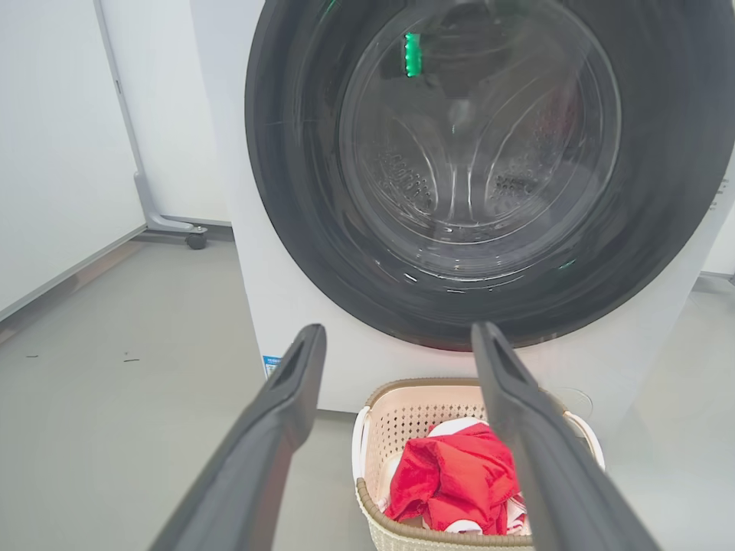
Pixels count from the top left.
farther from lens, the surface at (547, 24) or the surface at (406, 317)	the surface at (406, 317)
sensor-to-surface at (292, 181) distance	0.428 meters
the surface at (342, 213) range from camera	0.454 meters
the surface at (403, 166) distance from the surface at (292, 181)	0.135 meters
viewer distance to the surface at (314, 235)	0.458 meters
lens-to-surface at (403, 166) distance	0.461 meters
